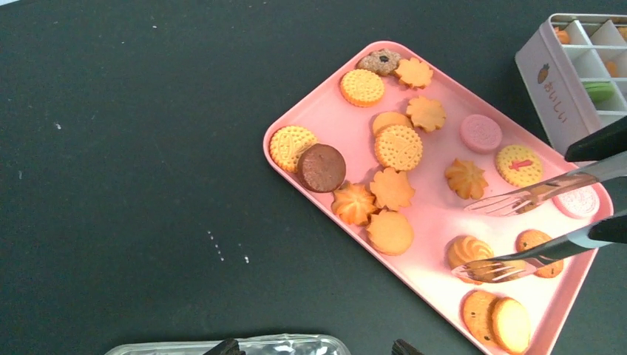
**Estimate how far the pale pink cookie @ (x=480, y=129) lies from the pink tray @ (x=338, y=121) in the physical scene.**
It's about 15.3 centimetres.

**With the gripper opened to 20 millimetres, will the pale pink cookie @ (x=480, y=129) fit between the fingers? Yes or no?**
No

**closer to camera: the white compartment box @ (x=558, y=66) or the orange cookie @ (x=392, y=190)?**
The orange cookie sits closer.

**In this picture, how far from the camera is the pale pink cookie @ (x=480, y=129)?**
Close to 34.2 centimetres.

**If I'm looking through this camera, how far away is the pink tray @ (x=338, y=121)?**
The camera is 33.5 centimetres from the pink tray @ (x=338, y=121).

